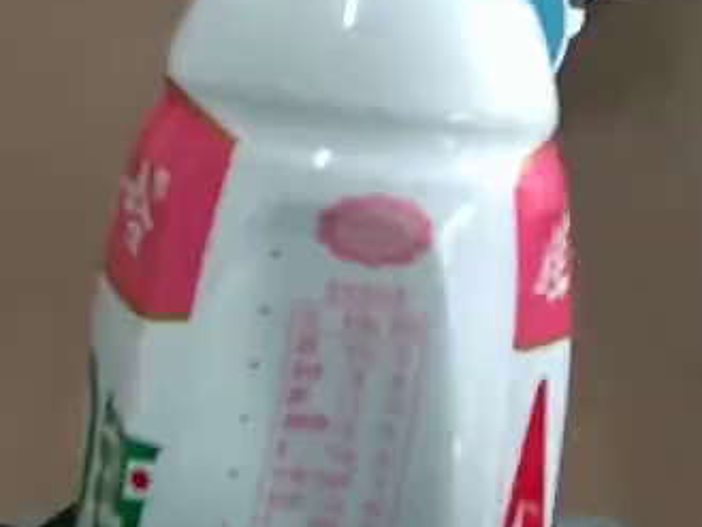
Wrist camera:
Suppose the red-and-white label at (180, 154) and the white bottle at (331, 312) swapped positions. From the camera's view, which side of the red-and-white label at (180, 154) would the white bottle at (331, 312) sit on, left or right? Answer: left
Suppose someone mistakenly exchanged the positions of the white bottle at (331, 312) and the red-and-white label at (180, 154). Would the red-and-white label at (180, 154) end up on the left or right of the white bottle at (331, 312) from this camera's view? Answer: right
